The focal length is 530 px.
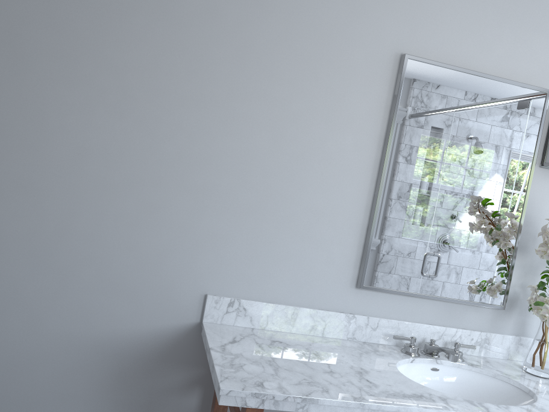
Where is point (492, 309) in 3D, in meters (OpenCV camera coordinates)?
(0.97, 0.46, 2.39)

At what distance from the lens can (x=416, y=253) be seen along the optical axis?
7.41 ft

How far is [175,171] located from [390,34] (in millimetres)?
1031

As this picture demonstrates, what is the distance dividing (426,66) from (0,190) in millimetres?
1719

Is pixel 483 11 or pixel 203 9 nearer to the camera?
pixel 203 9

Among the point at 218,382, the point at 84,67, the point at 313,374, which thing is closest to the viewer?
the point at 218,382

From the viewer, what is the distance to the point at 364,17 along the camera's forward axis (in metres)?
2.15

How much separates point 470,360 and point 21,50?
2.15 m

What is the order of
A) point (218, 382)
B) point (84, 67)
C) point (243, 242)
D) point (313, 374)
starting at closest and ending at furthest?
point (218, 382)
point (313, 374)
point (84, 67)
point (243, 242)

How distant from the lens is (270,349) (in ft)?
6.31

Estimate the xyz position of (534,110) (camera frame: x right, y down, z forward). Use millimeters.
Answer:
(1123, -411, 2319)

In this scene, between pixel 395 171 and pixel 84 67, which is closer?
pixel 84 67

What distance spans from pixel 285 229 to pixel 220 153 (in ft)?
1.32

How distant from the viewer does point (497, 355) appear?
7.85ft

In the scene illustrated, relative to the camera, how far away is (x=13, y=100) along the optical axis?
1.90 meters

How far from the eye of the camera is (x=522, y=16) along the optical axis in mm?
2296

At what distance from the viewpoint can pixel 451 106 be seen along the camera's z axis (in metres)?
2.23

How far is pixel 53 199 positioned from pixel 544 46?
213cm

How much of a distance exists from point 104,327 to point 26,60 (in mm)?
1021

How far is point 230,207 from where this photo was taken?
82.8 inches

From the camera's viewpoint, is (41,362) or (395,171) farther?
(395,171)

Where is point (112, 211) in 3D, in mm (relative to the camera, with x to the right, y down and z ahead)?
(-610, 20, 2009)

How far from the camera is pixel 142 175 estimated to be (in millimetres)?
2020
